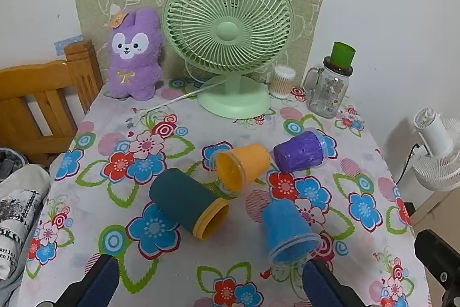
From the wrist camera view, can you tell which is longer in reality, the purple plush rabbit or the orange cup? The purple plush rabbit.
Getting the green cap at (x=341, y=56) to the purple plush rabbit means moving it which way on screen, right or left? Left.
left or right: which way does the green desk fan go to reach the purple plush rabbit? Left.
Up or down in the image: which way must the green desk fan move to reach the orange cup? Down.
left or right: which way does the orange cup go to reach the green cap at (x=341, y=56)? Right.
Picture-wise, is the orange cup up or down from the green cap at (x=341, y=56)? Down.
